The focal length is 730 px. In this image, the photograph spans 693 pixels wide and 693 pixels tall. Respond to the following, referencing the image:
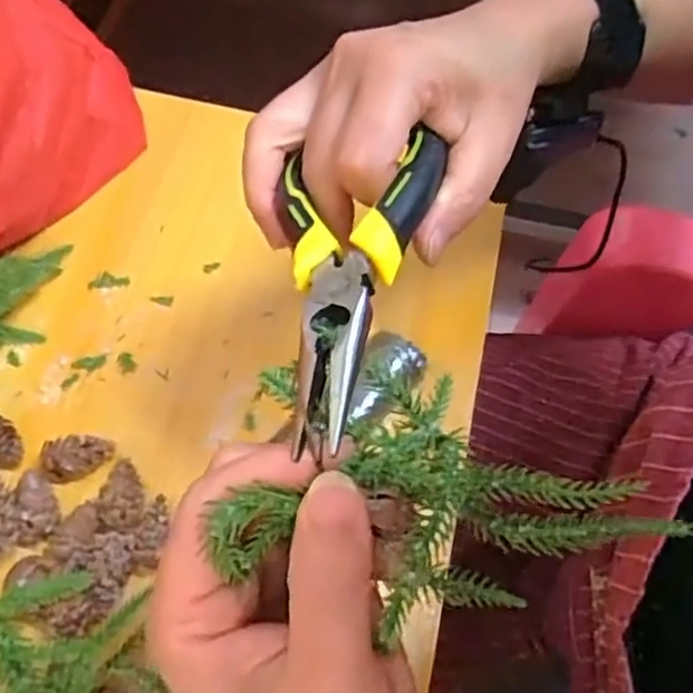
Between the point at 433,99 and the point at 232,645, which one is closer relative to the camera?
the point at 232,645

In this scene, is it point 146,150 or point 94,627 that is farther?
point 146,150

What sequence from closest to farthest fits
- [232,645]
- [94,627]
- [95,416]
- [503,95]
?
[232,645] → [503,95] → [94,627] → [95,416]

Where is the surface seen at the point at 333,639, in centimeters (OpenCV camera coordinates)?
(-0.3, 6.7, 17.3)

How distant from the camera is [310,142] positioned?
25.6cm

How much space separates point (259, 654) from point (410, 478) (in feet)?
0.190

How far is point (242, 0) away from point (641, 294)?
515 mm

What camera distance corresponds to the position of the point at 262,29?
2.558 ft

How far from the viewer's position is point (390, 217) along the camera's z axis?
22.9cm

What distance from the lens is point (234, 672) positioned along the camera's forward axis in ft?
0.622

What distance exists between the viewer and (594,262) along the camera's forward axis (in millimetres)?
484

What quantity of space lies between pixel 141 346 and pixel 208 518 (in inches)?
10.83

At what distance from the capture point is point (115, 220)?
46.7 cm

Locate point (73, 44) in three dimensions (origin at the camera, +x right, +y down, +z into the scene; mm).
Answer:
(-172, -190, 444)

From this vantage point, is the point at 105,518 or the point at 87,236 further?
the point at 87,236

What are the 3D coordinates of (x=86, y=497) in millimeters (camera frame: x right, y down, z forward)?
(-139, 80, 397)

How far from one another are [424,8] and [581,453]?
472 millimetres

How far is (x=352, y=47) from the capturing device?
25.1cm

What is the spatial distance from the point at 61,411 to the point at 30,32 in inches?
8.61

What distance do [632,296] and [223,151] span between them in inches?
11.71

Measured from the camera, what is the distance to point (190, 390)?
1.402 feet

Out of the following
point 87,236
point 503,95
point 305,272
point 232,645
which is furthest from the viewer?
point 87,236

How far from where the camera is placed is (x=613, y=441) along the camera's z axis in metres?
0.469
